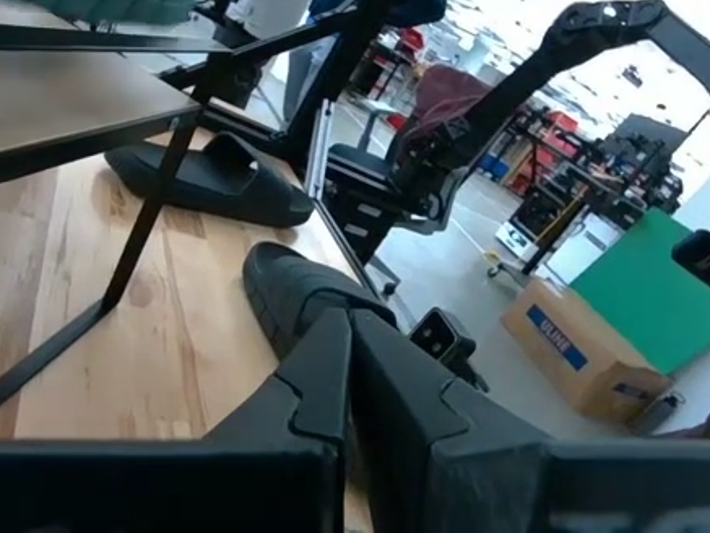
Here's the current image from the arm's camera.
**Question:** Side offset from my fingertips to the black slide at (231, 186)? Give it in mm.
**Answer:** Left by 90mm

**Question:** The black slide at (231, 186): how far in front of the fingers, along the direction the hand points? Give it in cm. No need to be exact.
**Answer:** Approximately 42cm

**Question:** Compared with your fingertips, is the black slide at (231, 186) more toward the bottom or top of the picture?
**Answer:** Top

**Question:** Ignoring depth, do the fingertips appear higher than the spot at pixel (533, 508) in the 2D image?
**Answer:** Yes

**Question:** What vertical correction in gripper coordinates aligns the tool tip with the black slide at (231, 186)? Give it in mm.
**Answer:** Down by 70mm

